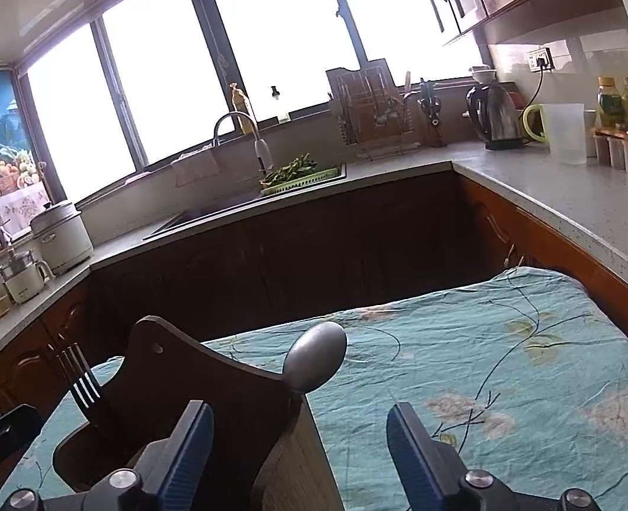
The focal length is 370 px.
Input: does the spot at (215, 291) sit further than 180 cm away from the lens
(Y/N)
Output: N
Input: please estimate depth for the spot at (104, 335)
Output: 119.8 cm
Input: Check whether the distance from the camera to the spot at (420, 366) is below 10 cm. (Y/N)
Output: N
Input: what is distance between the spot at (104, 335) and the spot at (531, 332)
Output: 136.5 cm
